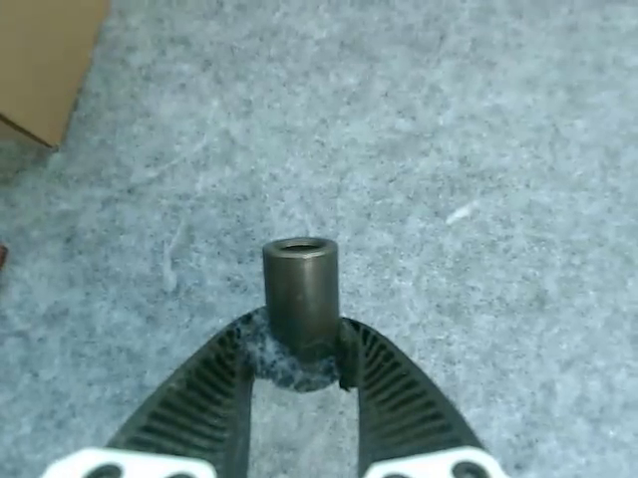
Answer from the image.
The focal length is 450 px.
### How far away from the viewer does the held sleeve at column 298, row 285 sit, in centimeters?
Around 10.1 centimeters

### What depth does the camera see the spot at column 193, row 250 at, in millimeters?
Around 158 millimeters

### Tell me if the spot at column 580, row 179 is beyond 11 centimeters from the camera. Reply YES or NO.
YES

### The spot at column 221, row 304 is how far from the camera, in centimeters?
Around 15.5 centimeters

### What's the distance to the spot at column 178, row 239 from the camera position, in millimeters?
Around 159 millimeters

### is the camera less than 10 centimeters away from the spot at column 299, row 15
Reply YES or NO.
NO

